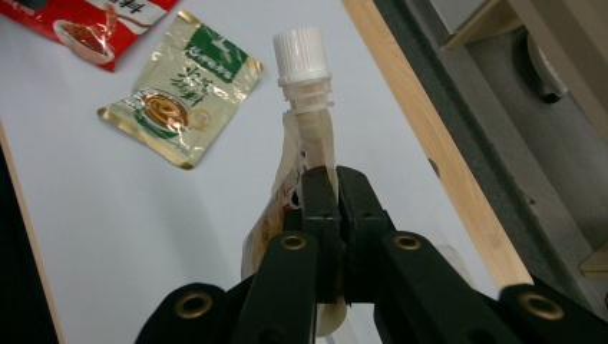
Suppose a lens blur is added that grows stronger with distance from the camera. Which of the white cap located at column 298, row 42 or the green packet located at column 200, row 76 would be more blurred?
[A] the green packet
[B] the white cap
Answer: [A]
Would 'it's to the left of the white cap located at column 298, row 42' be a correct hint for locating the green packet located at column 200, row 76 in this photo?
[A] no
[B] yes
Answer: [B]
In a right-to-left scan of the image, is the green packet located at column 200, row 76 met after or before the midpoint?
[A] before
[B] after
Answer: [B]
Pulled directly away from the camera, would the white cap located at column 298, row 42 lead the way ahead of the green packet located at column 200, row 76?
[A] no
[B] yes
Answer: [A]
